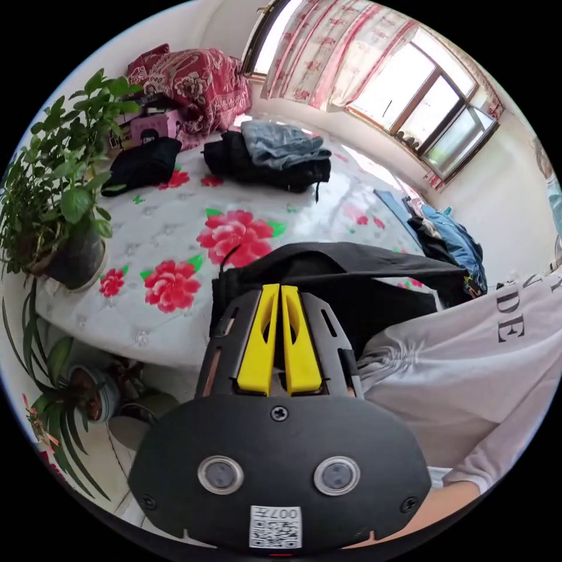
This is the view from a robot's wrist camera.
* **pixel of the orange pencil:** No orange pencil visible
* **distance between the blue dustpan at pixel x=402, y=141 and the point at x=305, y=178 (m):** Can't see any blue dustpan
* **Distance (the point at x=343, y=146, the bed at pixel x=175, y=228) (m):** 1.872
